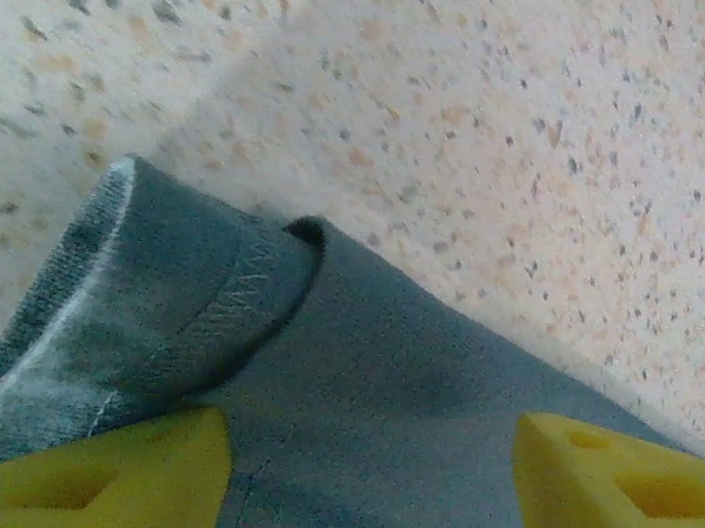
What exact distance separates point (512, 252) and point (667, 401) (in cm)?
8.0

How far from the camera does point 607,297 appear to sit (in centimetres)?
13.9

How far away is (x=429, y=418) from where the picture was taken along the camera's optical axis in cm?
11.3

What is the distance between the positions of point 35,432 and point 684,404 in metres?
0.17

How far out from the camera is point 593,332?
0.456ft

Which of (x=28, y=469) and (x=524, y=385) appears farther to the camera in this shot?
(x=524, y=385)

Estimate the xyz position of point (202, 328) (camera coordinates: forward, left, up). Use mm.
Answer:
(79, 22, -9)

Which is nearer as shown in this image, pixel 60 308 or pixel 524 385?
pixel 60 308

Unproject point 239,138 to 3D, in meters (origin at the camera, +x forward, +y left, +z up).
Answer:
(0.091, 0.019, 0.021)

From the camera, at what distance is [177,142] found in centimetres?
8.6

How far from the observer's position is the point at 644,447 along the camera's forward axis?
0.08 m

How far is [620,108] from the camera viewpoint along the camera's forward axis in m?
0.13

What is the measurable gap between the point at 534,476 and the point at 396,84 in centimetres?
7.2

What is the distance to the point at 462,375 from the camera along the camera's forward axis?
0.368ft

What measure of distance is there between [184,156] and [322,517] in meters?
0.07

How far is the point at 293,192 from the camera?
0.10 metres

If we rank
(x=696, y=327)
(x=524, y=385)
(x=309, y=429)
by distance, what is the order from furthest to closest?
(x=696, y=327) > (x=524, y=385) > (x=309, y=429)

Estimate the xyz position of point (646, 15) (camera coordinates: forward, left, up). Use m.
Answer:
(0.129, -0.073, 0.062)

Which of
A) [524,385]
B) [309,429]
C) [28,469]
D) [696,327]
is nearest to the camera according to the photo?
[28,469]

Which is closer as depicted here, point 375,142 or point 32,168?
point 32,168

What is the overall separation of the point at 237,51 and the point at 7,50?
3.3 centimetres

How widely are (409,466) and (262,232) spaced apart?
0.06 m

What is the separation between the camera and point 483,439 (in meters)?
0.12
